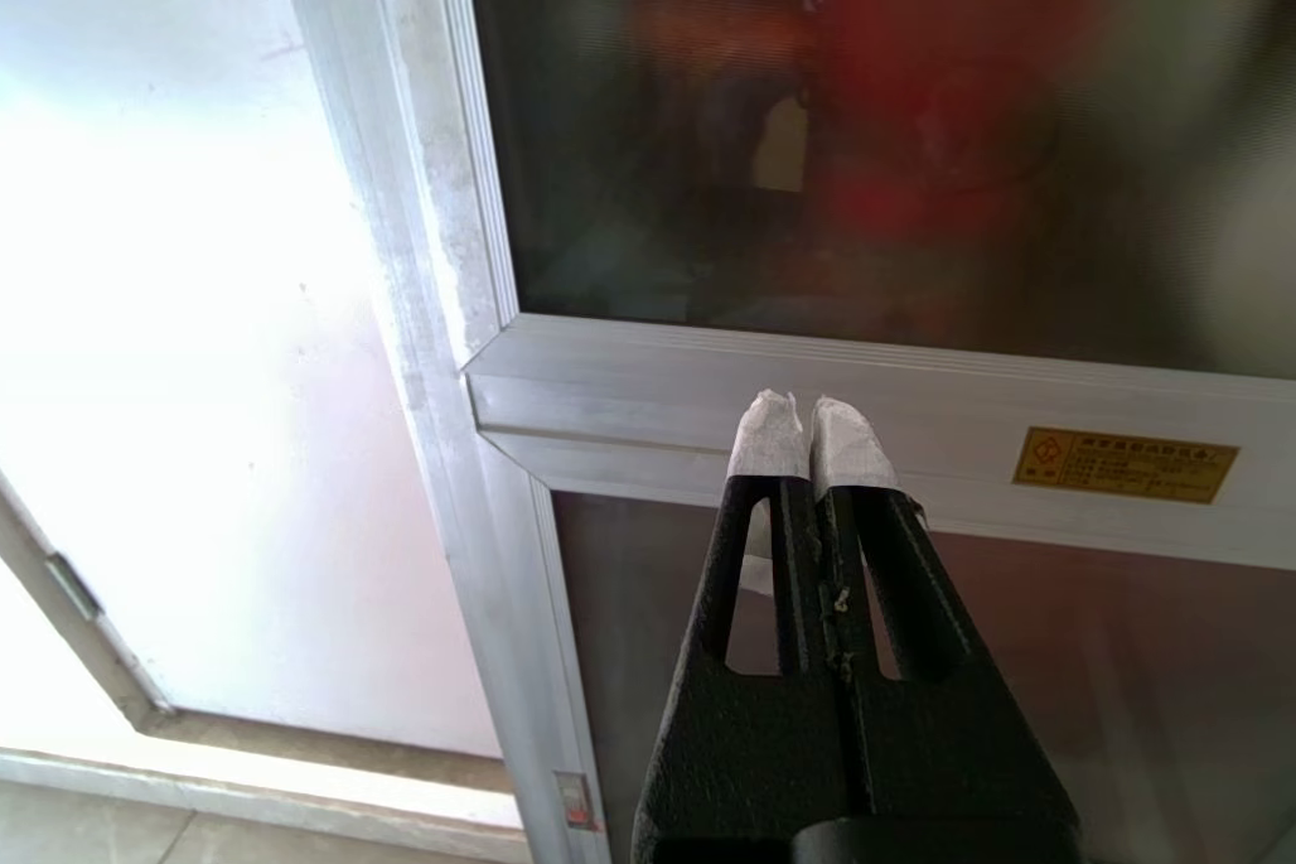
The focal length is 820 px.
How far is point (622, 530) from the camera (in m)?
0.428
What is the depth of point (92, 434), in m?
0.771
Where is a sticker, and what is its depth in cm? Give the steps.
Position in the image: (1150, 468)
Endpoints: (1021, 453), (1224, 476)
Apparent size = √((1224 − 1021)² + (476 − 453)²) = 204 px
Actual size ≈ 8.5 cm
Depth = focal length × actual size ÷ apparent size = 820 × 8.5 ÷ 204 = 34.2 cm
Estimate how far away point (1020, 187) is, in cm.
29.9
